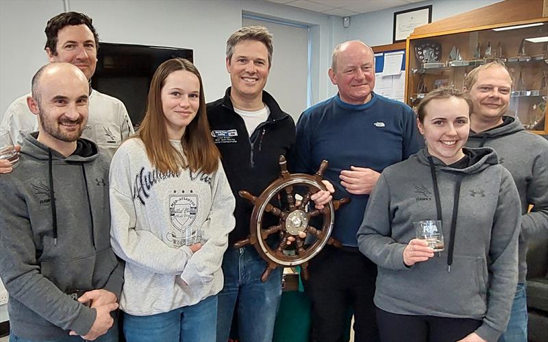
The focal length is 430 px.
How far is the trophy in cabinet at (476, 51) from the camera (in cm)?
363.7
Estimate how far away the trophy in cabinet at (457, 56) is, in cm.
377.1
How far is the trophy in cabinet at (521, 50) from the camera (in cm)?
342.4
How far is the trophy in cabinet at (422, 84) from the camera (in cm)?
399.6
